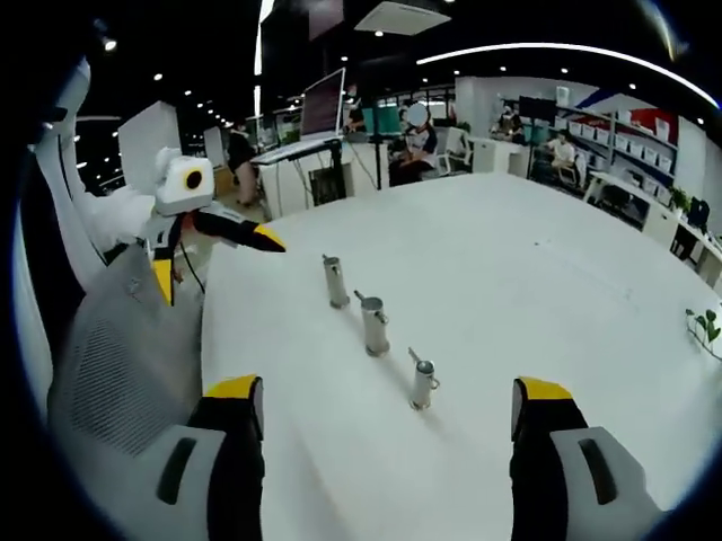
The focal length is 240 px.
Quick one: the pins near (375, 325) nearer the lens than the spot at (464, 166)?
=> Yes.
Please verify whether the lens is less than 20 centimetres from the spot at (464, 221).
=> No.
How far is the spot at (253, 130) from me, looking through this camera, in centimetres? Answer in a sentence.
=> The spot at (253, 130) appears at a camera distance of 402.4 centimetres.
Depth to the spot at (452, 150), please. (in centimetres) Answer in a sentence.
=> The estimated depth of the spot at (452, 150) from the camera is 287.2 centimetres.
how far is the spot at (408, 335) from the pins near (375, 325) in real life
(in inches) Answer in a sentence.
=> Taking depth into account, the pins near (375, 325) and the spot at (408, 335) are 2.4 inches apart.
